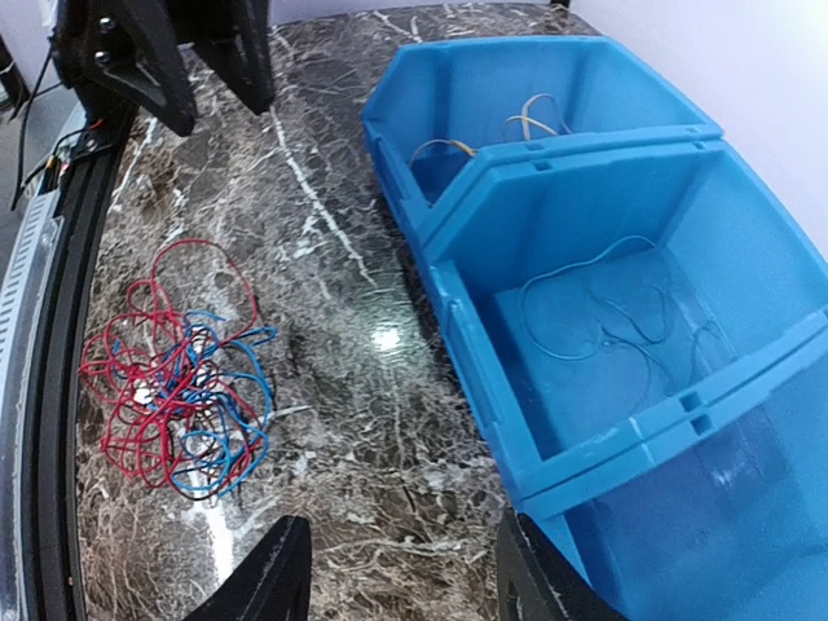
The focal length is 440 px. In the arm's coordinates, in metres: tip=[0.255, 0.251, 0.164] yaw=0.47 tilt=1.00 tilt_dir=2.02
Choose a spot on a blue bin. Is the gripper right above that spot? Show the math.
Blue bin: pixel (582, 355)
Spot straight below the gripper: (397, 549)
Gap right in the image ≈ 0.127 m
Gap up in the image ≈ 0.119 m
Image right, in the arm's axes = (cos(yaw), sin(yaw)) = (cos(0.47), sin(0.47)) = (0.892, 0.453)
Image up, in the arm's axes = (-sin(yaw), cos(yaw)) = (-0.453, 0.892)
Move = gap right · image right + gap up · image up = 0.127 · (0.892, 0.453) + 0.119 · (-0.453, 0.892) = (0.059, 0.164) m
Goal = tip + move = (0.255, 0.251) + (0.059, 0.164) = (0.314, 0.415) m
Distance to move = √(0.059² + 0.164²) = 0.174 m
Lined up (within 0.02 m)? 0.174 ≥ 0.02, so no
